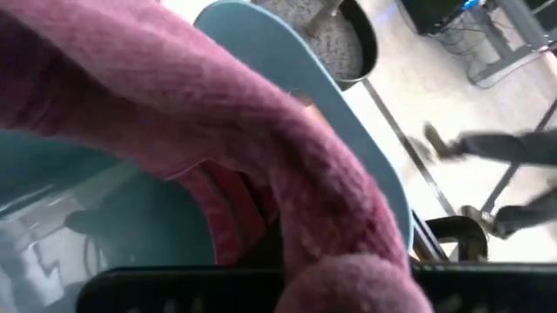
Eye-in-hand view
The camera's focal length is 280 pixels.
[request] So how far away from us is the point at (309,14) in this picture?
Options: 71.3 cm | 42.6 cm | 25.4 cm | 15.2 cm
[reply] 25.4 cm
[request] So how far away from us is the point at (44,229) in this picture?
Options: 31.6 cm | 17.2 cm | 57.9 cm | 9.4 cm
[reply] 17.2 cm
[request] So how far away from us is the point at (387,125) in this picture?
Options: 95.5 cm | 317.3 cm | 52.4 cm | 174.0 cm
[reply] 174.0 cm
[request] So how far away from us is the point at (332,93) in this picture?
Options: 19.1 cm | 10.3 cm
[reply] 19.1 cm
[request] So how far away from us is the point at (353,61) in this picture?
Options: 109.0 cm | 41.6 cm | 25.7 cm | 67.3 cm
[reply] 25.7 cm
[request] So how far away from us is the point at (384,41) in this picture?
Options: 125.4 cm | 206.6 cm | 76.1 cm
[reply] 206.6 cm
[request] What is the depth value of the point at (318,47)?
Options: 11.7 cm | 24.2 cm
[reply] 24.2 cm
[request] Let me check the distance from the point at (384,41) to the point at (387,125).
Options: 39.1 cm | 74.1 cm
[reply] 74.1 cm
